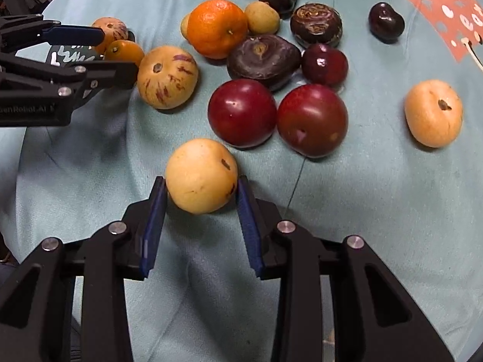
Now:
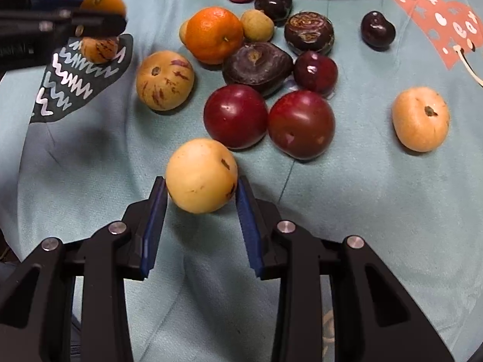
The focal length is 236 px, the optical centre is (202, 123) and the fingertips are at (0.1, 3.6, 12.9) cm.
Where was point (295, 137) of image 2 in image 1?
[306, 134]
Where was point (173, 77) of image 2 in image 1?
[177, 73]
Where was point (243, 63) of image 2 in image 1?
[249, 57]
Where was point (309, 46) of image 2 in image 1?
[318, 38]
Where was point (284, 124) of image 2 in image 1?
[295, 120]
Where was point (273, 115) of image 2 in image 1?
[283, 110]
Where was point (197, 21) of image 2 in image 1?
[199, 13]
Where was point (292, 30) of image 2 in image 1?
[299, 21]
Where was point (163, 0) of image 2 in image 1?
out of view
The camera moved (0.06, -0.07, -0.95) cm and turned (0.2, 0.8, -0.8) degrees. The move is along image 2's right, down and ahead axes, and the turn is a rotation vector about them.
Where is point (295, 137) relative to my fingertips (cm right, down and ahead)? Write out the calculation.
Same point in image 1: (306, 134)
Lens distortion: small
Corrected for the turn = (306, 134) rotated by (-0.2, -0.8, 0.8) degrees = (302, 136)
Shift in x = 302 - 295 = 7 px, too small to triangulate
Depth by eye: about 11.7 cm
Right of the camera: about 4.8 cm
Down from the camera: about 0.7 cm
Offset = (right, down, depth) - fingertips = (4.8, 0.7, 11.7) - (0.1, 3.6, 12.9) = (4.7, -2.9, -1.2) cm
Would closing now pinch that exact spot? no
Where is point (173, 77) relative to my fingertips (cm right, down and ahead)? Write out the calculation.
Same point in image 1: (177, 73)
Lens distortion: small
Corrected for the turn = (177, 73) rotated by (-0.2, -0.8, 0.8) degrees = (174, 73)
Shift in y = 73 - 77 = -4 px, too small to triangulate
Depth by eye: about 15.8 cm
Right of the camera = (x - centre x) * depth / focal length = (173 - 202) * 15.8 / 236 = -1.9 cm
Down from the camera = (y - centre y) * depth / focal length = (77 - 123) * 15.8 / 236 = -3.1 cm
Offset = (right, down, depth) - fingertips = (-1.9, -3.1, 15.8) - (0.1, 3.6, 12.9) = (-2.0, -6.7, 2.9) cm
Would closing now pinch that exact spot? no
